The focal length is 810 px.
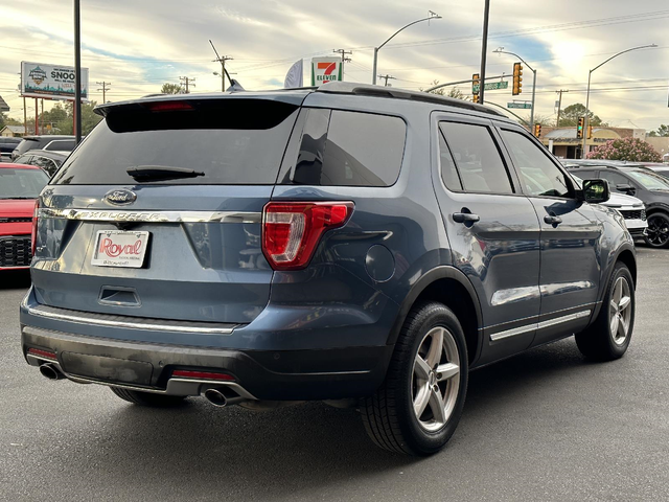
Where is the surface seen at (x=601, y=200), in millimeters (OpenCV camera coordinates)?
(1998, -379, 6066)

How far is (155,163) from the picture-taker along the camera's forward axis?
3887 mm

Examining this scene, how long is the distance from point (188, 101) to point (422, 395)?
74.4 inches

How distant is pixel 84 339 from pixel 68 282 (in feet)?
1.15

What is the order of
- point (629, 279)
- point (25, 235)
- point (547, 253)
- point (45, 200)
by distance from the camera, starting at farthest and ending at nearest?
point (25, 235) → point (629, 279) → point (547, 253) → point (45, 200)

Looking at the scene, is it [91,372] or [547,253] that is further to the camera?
[547,253]

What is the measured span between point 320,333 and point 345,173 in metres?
0.76

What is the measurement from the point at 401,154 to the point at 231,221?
42.9 inches

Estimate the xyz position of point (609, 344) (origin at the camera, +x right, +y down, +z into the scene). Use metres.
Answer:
(2.18, 0.74, 6.41)

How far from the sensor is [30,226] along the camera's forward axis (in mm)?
10000

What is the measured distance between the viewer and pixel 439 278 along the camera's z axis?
13.7 ft

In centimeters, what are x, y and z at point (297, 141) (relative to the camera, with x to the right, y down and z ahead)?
(-17, -49, 367)

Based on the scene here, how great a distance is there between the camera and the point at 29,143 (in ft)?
81.0

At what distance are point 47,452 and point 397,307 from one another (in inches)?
80.5

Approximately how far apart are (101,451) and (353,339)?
1636mm

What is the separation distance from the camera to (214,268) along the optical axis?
356 centimetres

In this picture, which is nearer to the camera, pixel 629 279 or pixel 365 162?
pixel 365 162

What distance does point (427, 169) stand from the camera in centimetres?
430

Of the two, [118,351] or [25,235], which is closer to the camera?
[118,351]

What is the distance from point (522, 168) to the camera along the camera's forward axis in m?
5.36

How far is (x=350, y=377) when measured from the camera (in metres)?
3.72

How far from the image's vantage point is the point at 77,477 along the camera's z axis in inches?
156

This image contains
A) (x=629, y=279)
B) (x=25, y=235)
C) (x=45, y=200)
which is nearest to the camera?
(x=45, y=200)
